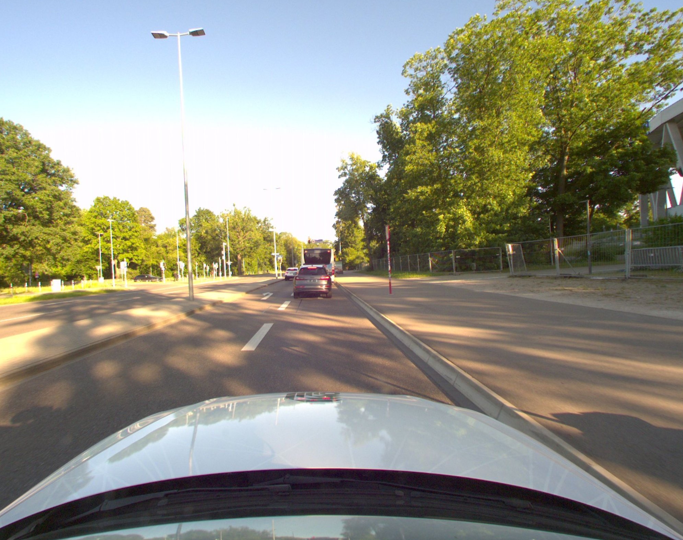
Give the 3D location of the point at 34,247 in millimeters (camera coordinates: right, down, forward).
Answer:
(-40893, -2998, 40454)

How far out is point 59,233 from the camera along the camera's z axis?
35.3 m

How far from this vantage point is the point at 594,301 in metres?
9.59

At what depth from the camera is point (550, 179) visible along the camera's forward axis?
40.3 metres

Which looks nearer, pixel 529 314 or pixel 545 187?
pixel 529 314

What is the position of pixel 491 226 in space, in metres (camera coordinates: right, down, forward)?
(12.11, -3.54, 28.56)

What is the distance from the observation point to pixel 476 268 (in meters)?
29.4

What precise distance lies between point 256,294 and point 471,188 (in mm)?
21324

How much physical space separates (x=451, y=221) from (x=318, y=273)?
63.6 feet

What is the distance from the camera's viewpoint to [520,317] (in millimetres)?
7858

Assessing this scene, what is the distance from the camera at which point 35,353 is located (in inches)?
203

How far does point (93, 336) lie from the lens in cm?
662

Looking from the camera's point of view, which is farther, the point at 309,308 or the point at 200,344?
the point at 309,308

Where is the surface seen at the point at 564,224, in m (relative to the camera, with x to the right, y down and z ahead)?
(24.36, -4.96, 39.38)

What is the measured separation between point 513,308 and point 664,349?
4167 mm

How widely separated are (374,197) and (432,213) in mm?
20569

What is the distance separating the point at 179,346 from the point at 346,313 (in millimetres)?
5777

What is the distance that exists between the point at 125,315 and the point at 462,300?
35.4 feet

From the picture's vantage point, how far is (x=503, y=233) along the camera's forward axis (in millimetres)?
27658

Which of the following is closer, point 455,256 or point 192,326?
point 192,326

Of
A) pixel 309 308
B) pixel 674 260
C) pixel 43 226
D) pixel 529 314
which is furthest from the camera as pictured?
pixel 43 226

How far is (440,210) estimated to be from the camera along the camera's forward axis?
111ft

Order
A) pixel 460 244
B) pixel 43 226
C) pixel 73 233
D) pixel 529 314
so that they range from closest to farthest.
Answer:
pixel 529 314 → pixel 460 244 → pixel 43 226 → pixel 73 233
